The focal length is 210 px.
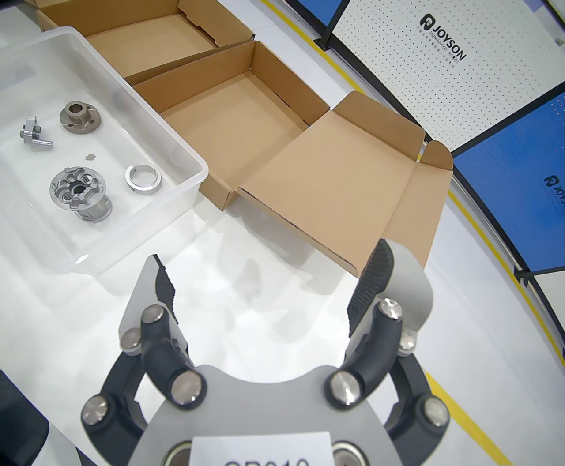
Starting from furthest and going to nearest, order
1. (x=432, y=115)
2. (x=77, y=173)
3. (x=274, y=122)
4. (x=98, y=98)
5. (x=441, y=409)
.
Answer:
(x=432, y=115) → (x=274, y=122) → (x=98, y=98) → (x=77, y=173) → (x=441, y=409)

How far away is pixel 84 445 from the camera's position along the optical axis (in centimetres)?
21.1

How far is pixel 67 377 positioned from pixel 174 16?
27.21 inches

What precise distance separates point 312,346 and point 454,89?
5.303 feet

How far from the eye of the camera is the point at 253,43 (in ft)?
1.385

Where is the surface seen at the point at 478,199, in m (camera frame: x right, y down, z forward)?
(1.563, -0.257, 1.543)

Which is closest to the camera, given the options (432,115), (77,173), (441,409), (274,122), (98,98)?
(441,409)

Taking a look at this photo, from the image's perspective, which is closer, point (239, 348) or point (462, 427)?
point (239, 348)

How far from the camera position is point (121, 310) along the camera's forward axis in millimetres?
266

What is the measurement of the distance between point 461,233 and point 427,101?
3.056ft

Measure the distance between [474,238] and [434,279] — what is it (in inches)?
25.30

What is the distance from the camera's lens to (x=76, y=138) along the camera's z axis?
0.299 metres

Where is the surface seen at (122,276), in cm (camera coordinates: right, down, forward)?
(-20.3, 5.8, 27.7)

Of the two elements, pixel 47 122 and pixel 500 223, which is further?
pixel 500 223

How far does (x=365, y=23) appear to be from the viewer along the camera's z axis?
1230mm

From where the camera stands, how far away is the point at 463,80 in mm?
1068

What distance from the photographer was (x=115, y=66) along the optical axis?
35.2 cm

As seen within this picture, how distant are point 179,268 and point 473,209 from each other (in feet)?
7.092

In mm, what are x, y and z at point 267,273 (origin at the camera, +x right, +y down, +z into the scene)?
(-15, 67, 346)

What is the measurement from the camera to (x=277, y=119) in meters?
0.460

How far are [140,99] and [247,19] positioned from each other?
5.123 ft

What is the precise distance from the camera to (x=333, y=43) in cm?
142.3

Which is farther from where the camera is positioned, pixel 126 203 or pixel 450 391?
pixel 450 391
